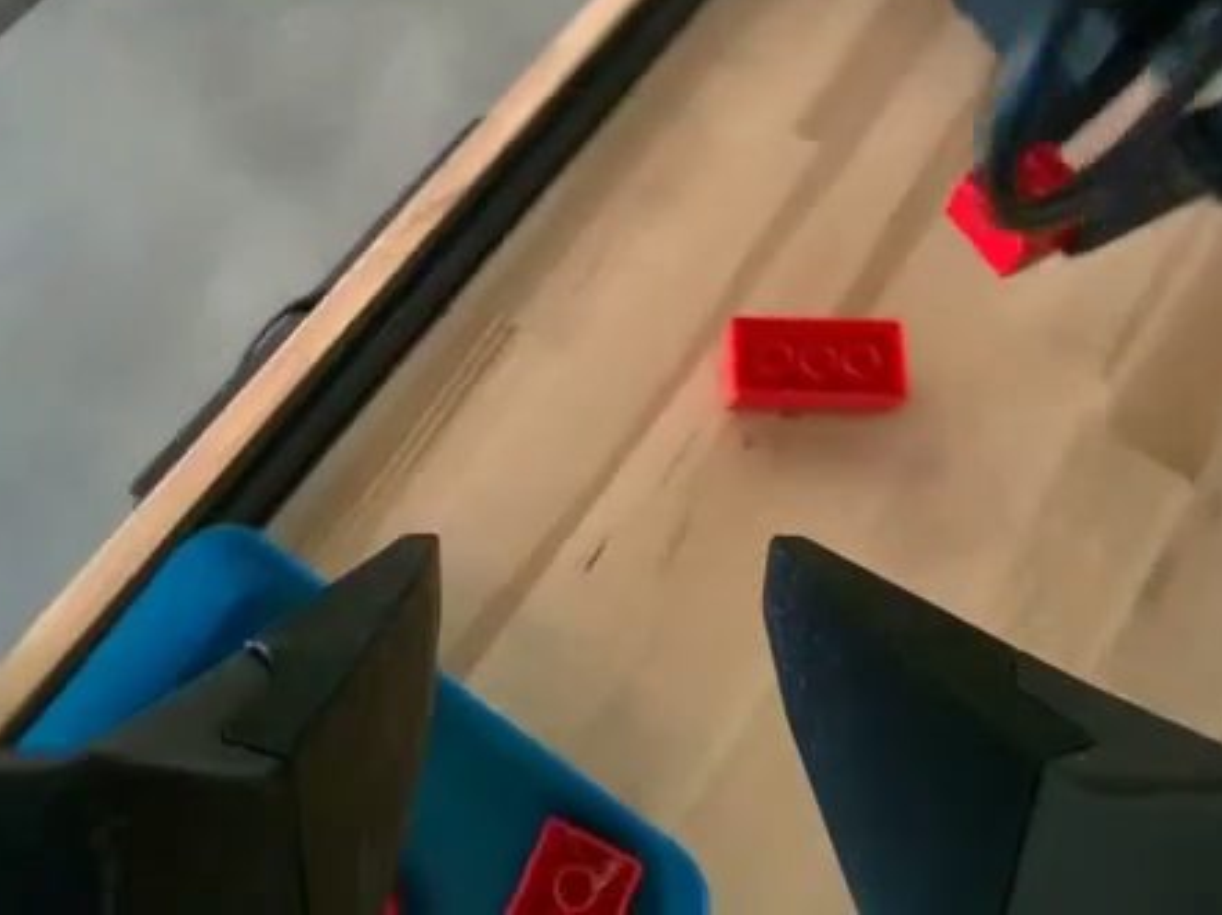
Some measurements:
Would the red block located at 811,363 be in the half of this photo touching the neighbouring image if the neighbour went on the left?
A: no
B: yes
A
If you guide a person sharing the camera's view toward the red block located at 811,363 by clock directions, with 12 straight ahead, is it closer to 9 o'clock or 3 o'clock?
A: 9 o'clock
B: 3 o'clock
B
